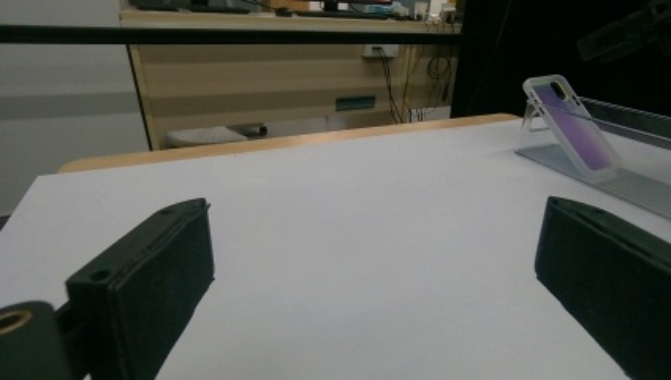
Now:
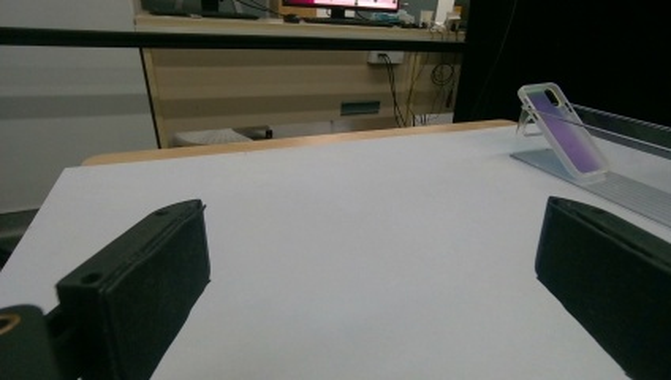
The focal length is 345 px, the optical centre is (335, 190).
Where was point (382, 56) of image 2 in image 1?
[376, 49]
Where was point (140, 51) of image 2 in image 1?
[127, 48]
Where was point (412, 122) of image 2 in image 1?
[408, 117]
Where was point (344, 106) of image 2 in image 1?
[339, 102]
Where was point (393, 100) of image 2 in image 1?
[388, 94]
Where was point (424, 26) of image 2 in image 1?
[419, 18]
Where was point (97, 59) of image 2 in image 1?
[83, 57]
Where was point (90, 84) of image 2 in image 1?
[77, 83]
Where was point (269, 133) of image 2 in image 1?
[264, 130]
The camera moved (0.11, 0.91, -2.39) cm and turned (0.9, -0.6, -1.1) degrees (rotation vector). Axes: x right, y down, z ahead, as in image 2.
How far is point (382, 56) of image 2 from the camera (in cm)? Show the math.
In image 1: (376, 49)
Lens distortion: small
Without the rotation = (376, 49) rotated by (-0.9, 0.6, 1.1) degrees = (382, 56)
Shift in x = 382 - 382 = 0 px, too small to triangulate
Estimated depth ≈ 156.0 cm
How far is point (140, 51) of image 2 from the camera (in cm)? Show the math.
In image 1: (127, 48)
Lens distortion: small
Without the rotation = (127, 48) rotated by (-0.9, 0.6, 1.1) degrees = (136, 51)
Shift in x = 136 - 140 = -4 px, too small to triangulate
Estimated depth ≈ 119.6 cm
